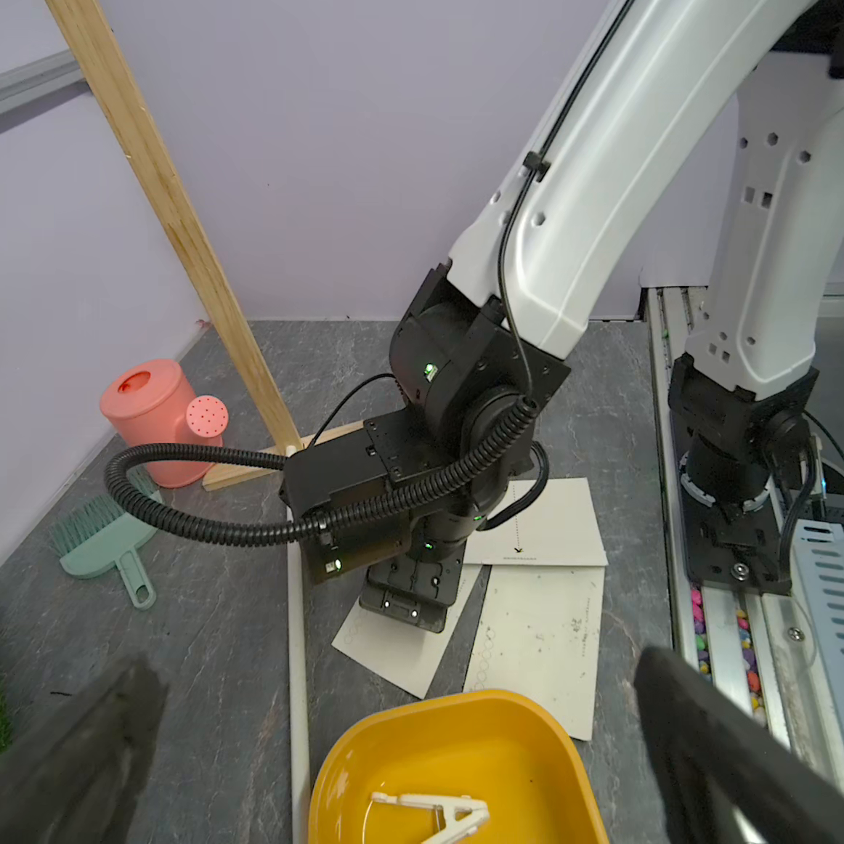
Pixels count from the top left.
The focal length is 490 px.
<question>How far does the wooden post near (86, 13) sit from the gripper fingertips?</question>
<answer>391 millimeters</answer>
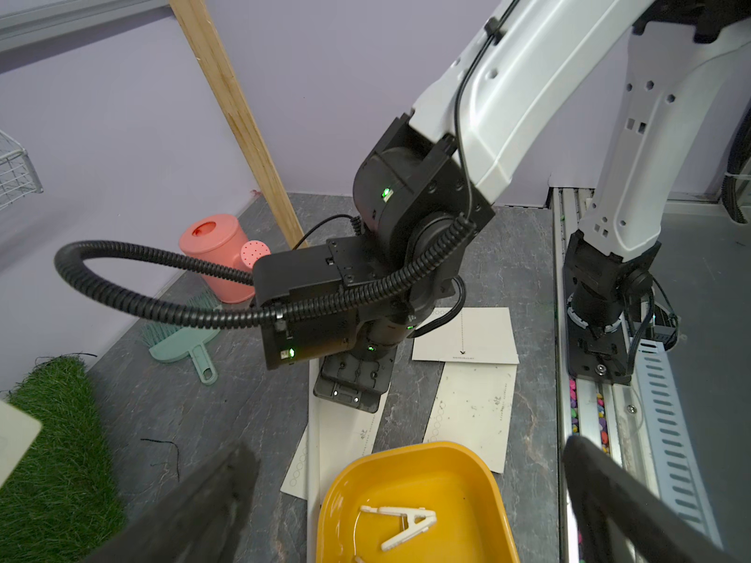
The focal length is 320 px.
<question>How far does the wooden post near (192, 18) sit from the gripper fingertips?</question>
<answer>387 millimeters</answer>
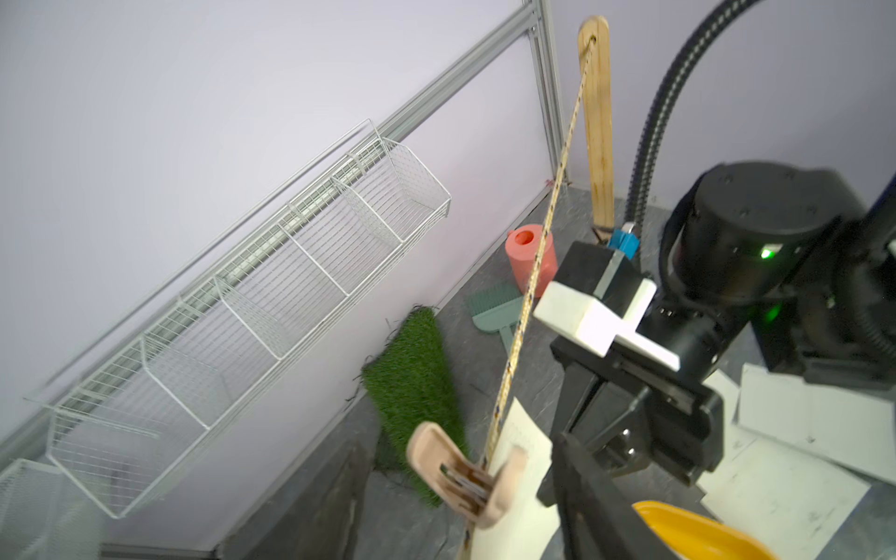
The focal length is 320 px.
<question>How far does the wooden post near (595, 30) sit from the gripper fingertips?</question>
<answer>350 millimeters</answer>
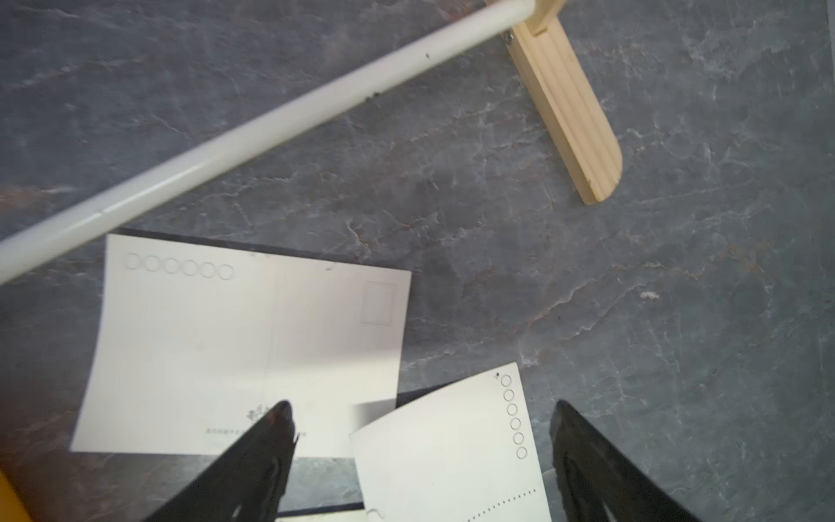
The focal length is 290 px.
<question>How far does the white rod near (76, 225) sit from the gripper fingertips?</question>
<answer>157 millimeters</answer>
